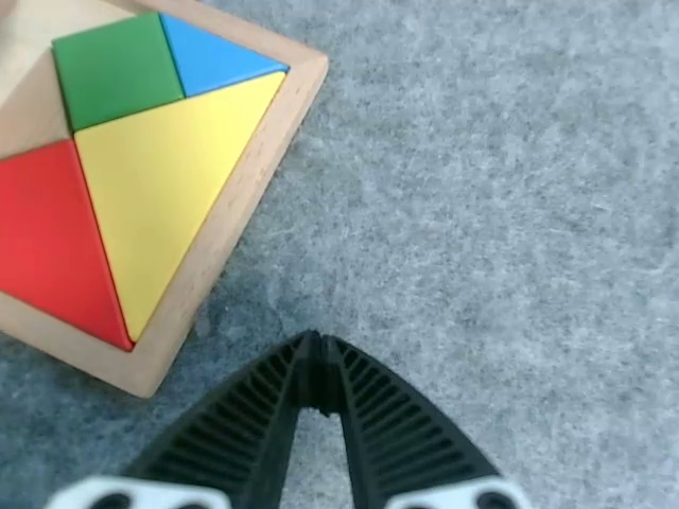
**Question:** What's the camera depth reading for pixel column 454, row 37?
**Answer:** 0.171 m.

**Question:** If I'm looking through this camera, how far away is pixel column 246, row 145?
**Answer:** 0.148 m.

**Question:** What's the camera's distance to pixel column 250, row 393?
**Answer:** 0.101 m.

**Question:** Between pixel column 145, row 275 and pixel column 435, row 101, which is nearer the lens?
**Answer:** Pixel column 145, row 275.

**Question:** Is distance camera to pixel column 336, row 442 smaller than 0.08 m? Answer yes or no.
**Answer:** No.

